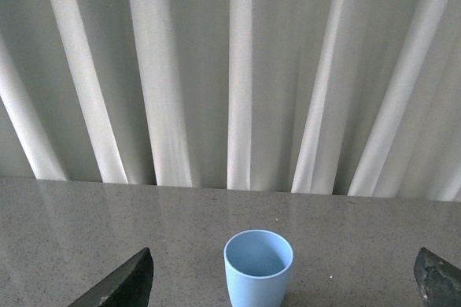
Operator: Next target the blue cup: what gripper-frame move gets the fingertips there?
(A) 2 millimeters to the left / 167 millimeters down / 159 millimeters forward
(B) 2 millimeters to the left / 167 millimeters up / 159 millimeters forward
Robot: (A)
